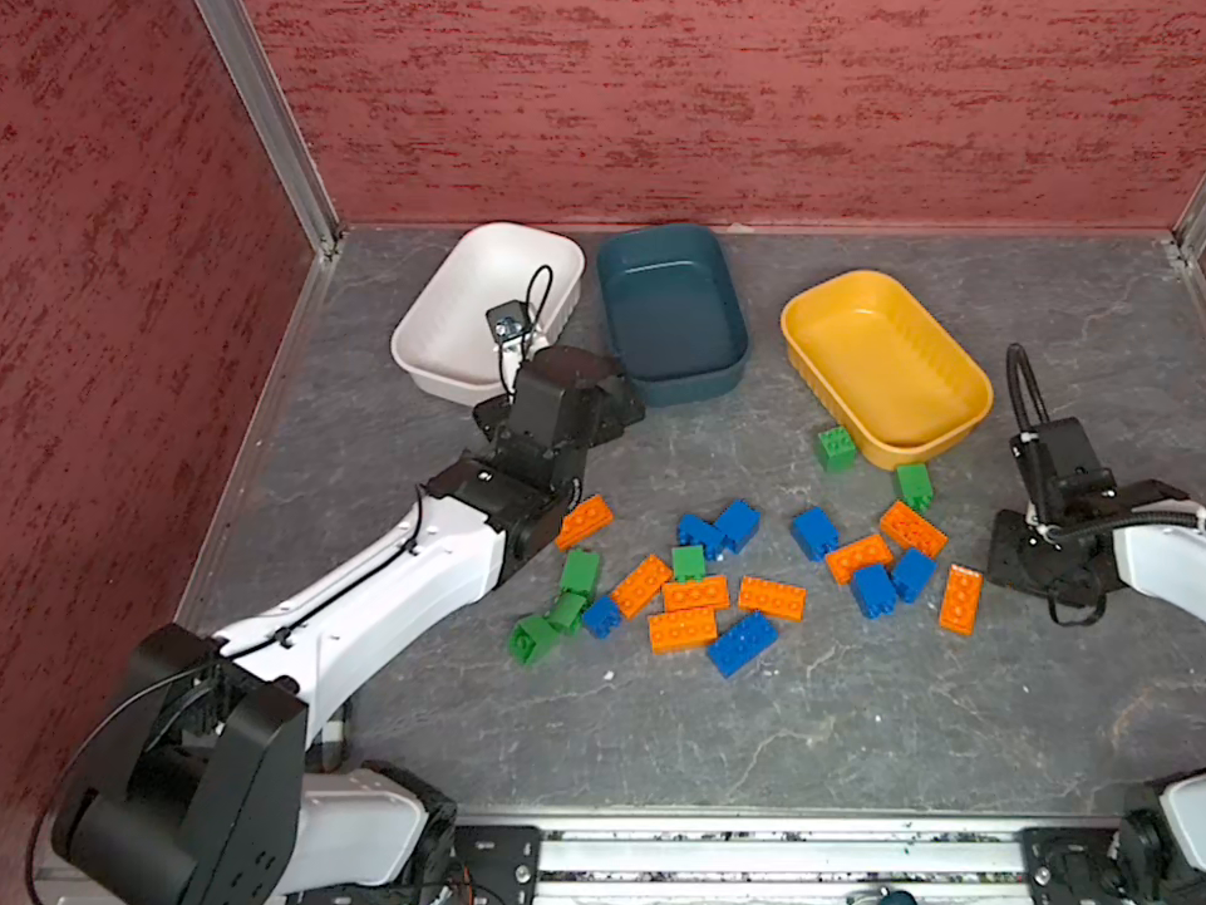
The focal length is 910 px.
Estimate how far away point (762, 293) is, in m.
1.179
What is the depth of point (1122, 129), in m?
1.137
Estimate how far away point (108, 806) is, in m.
0.434
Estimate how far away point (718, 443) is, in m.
1.032
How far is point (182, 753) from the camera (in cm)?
46.6
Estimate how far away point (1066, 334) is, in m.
1.136
